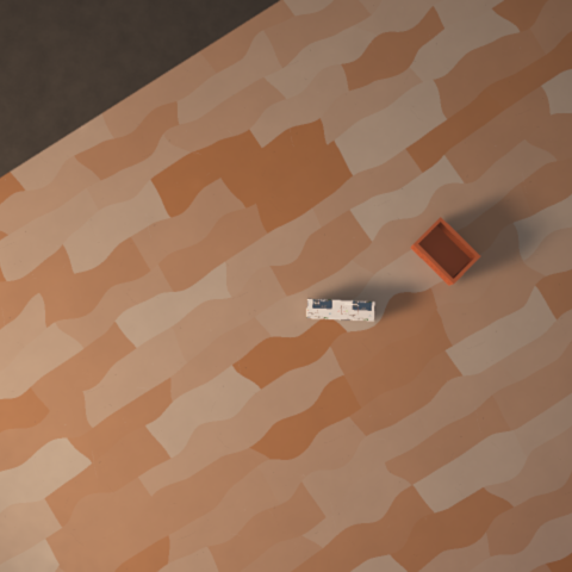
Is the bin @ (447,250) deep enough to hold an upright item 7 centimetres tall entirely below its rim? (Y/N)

N

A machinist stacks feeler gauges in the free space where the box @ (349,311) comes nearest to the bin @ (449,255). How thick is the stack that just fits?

around 9 centimetres

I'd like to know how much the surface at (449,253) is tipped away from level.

around 0°

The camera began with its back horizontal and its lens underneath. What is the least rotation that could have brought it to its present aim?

around 6°

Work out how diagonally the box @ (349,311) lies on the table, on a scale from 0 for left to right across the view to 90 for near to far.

around 3°

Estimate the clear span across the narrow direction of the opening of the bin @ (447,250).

around 4 centimetres

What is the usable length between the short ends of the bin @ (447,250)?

around 6 centimetres

